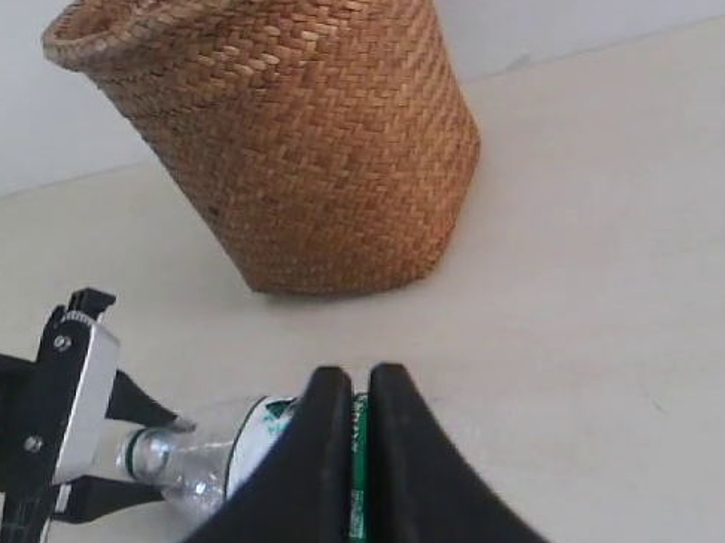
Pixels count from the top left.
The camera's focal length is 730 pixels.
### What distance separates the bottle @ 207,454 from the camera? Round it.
about 0.44 m

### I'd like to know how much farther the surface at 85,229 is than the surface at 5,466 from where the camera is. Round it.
about 0.48 m

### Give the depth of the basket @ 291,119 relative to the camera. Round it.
about 0.43 m

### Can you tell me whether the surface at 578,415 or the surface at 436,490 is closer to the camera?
the surface at 436,490

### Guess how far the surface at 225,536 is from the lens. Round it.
about 0.07 m

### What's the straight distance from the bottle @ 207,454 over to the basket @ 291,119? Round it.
about 0.20 m

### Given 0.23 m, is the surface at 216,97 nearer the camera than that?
nope

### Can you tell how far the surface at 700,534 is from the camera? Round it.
about 0.32 m

